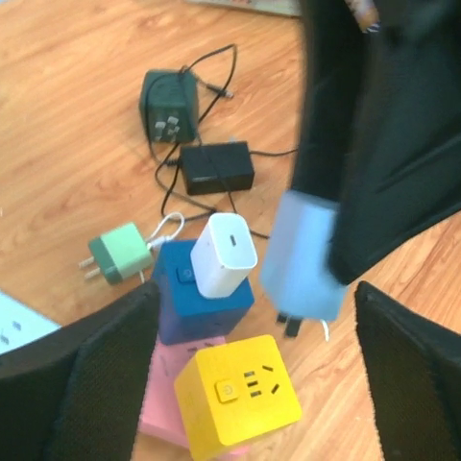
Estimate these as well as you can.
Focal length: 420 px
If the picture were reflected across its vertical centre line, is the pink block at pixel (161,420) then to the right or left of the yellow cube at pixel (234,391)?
right
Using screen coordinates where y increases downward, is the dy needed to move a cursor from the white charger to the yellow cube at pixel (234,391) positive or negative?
positive
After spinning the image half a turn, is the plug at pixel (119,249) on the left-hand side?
no
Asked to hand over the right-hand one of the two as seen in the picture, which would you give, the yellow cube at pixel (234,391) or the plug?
the yellow cube
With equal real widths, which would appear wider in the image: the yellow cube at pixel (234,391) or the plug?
the yellow cube
